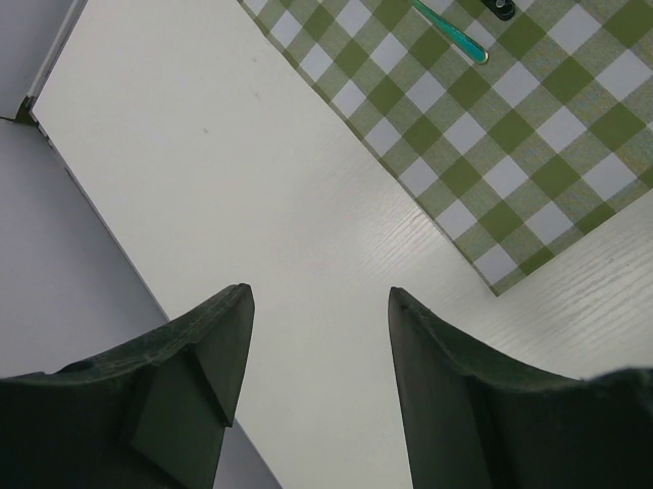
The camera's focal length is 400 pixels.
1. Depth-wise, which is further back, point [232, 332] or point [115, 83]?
point [115, 83]
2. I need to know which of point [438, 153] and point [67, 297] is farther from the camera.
point [67, 297]
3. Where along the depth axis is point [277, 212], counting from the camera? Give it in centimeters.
40.2
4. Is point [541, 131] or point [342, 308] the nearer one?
point [541, 131]
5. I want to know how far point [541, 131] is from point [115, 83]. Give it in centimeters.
46.8
